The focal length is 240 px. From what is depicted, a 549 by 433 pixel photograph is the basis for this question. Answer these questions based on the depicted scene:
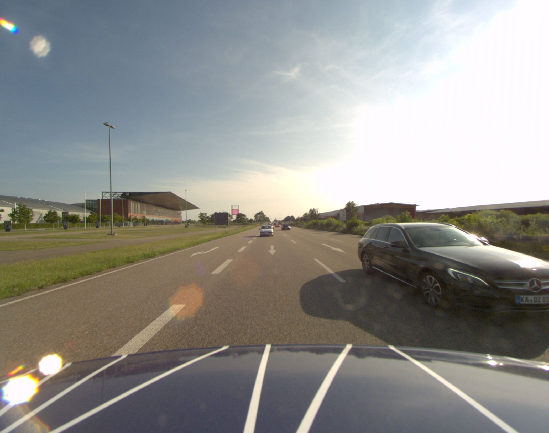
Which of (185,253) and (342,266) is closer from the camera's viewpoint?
(342,266)

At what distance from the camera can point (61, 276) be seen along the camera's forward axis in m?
8.39

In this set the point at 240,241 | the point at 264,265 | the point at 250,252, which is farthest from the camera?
the point at 240,241

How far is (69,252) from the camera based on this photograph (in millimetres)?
21090

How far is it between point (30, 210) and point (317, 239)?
243 ft

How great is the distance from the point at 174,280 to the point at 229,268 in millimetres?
2150

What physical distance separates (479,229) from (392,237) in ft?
26.0

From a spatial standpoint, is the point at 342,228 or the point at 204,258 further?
the point at 342,228

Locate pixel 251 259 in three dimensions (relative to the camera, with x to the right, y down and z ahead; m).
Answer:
(-1.05, 2.02, 11.03)

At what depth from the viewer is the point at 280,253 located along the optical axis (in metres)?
12.9

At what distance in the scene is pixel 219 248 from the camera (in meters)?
16.6

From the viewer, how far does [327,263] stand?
954 cm

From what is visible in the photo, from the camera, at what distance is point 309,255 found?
472 inches

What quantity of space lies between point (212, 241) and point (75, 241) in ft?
76.4

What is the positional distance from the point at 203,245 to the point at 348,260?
13872 millimetres

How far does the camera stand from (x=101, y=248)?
2529 cm

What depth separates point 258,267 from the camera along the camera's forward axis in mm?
9154

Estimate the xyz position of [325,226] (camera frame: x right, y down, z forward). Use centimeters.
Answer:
(936, 200, 4438)

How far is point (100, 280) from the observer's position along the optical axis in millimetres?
7618

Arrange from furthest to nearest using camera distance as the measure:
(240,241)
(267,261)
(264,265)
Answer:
1. (240,241)
2. (267,261)
3. (264,265)

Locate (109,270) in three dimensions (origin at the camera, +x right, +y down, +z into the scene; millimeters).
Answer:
(-6213, 2048, 8794)

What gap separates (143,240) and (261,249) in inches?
1106

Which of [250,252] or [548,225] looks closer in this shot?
[250,252]
